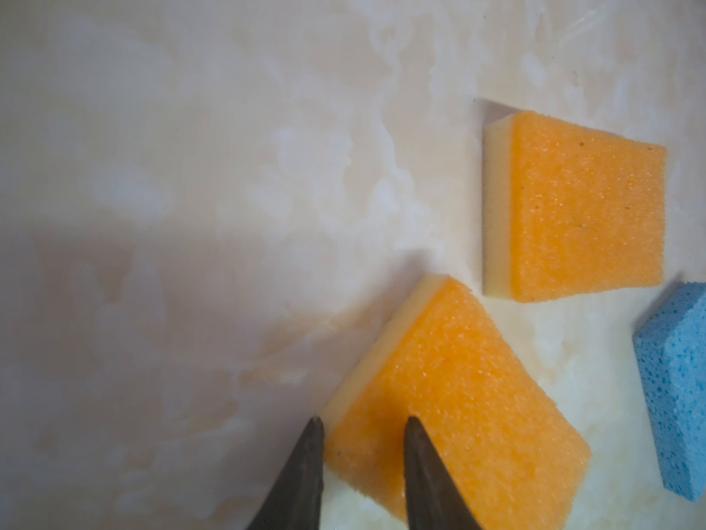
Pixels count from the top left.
1. Distance of the spot at pixel (x=618, y=511) from the lens?
(A) 9.3 centimetres (B) 18.3 centimetres (C) 13.1 centimetres
B
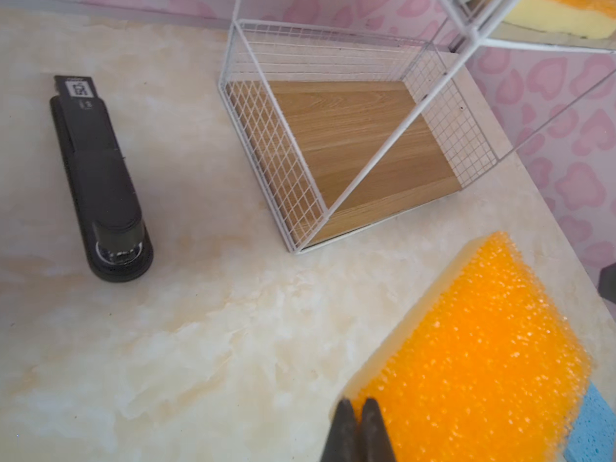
2. Distance of the spot at pixel (x=123, y=277) from the lens?
(A) 27.2 centimetres (B) 16.3 centimetres
A
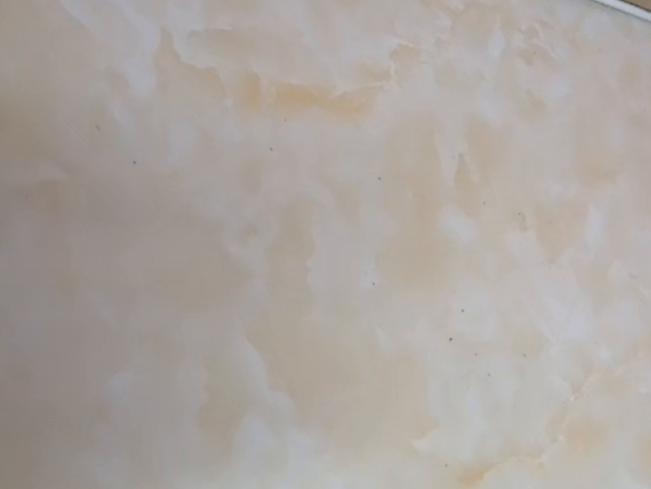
3. Distance of the spot at pixel (x=381, y=432) from the lens?
(A) 21.9 centimetres (B) 44.5 centimetres
A
